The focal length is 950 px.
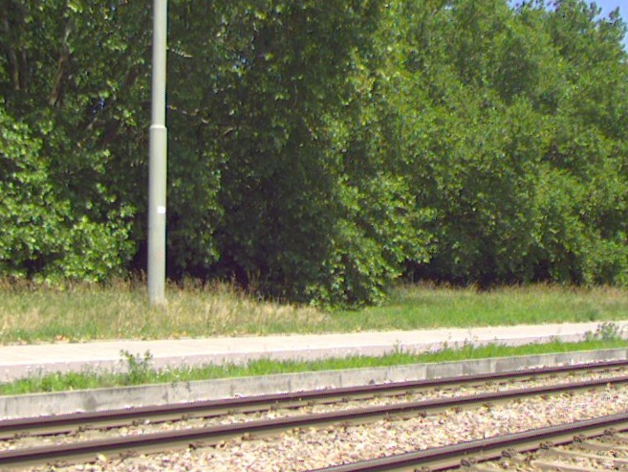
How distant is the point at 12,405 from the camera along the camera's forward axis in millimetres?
8800

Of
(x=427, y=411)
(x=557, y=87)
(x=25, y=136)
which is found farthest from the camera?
(x=557, y=87)

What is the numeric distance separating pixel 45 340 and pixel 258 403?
567 cm

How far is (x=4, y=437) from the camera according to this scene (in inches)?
308

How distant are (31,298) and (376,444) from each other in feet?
34.8

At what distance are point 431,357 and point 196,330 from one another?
477 cm

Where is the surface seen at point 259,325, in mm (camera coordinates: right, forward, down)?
(-1110, 18905, 1718)

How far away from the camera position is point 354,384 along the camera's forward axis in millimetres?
12501

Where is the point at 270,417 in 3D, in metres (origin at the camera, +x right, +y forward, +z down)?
(-0.45, 9.52, 1.77)

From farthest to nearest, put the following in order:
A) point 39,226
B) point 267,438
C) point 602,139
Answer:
1. point 602,139
2. point 39,226
3. point 267,438

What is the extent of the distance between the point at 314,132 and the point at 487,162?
25.6 meters

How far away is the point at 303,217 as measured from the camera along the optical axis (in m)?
28.3

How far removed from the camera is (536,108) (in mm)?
64341

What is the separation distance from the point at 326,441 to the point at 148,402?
289cm

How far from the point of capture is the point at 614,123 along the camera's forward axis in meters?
73.2

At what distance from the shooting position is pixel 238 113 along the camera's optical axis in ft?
101

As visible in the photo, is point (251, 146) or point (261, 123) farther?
point (251, 146)

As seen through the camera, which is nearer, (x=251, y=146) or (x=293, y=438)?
(x=293, y=438)

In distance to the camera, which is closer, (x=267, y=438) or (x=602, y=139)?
(x=267, y=438)

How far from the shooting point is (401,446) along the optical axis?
26.0ft

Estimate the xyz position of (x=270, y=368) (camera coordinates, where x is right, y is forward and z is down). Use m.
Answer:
(-0.57, 11.82, 1.59)

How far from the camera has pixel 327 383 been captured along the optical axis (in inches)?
482

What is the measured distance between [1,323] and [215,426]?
745 centimetres
